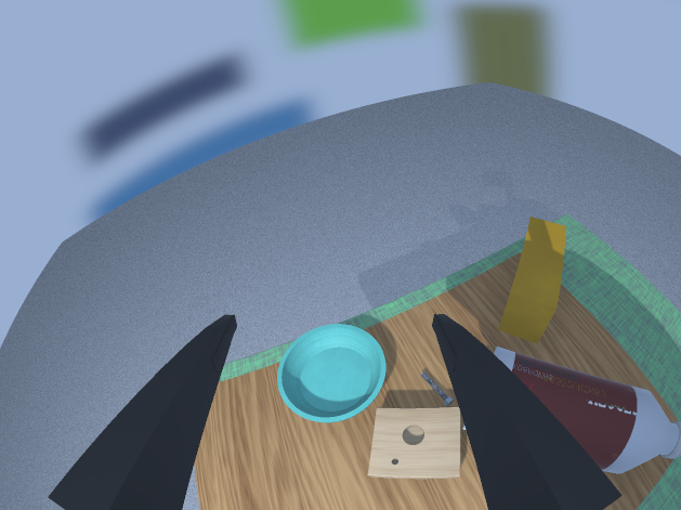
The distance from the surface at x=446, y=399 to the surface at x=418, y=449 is 0.052m.
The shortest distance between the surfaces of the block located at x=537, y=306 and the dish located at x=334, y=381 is 0.116m.
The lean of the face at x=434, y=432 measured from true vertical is 90°.
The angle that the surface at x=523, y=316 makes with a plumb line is 0°.
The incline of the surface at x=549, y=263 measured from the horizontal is 0°.
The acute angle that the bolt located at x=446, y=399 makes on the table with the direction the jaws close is 60°.
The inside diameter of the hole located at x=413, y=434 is 0.017m.
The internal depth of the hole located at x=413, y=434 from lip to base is 0.009m.
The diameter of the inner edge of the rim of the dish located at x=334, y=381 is 0.090m.
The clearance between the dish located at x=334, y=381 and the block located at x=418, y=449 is 0.006m.
